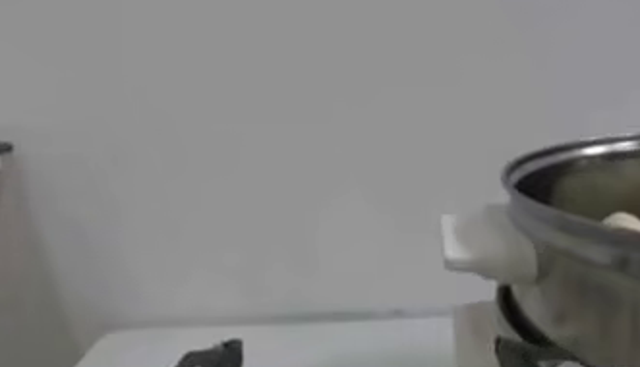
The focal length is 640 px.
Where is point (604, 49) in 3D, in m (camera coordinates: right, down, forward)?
(0.279, -0.131, 0.615)

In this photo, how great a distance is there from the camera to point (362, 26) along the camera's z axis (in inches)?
24.93

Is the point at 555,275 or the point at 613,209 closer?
the point at 555,275

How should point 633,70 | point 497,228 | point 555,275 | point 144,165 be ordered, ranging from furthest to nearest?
point 144,165
point 633,70
point 497,228
point 555,275

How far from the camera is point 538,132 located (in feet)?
2.103

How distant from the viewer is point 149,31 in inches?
25.77

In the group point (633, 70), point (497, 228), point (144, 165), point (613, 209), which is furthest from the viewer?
point (144, 165)

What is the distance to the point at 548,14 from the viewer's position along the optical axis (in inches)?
24.11

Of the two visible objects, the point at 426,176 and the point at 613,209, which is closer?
the point at 613,209

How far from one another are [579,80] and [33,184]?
586mm

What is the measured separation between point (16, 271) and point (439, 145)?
1.627 ft

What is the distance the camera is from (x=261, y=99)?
25.98 inches

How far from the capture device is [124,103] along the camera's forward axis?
674mm

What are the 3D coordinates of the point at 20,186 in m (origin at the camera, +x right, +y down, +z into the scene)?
(-0.329, 0.004, 0.706)

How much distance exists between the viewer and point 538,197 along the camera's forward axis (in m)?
0.401

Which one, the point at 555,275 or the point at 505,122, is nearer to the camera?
the point at 555,275

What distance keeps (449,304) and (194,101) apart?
35.1 cm

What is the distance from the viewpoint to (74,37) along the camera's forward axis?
2.176ft

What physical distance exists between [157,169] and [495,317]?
1.434ft

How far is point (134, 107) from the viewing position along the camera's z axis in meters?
0.675

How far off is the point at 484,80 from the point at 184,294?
400 mm

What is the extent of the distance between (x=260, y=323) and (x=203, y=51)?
304 millimetres

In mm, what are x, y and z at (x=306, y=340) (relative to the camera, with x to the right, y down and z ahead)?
(-13, 164, 658)
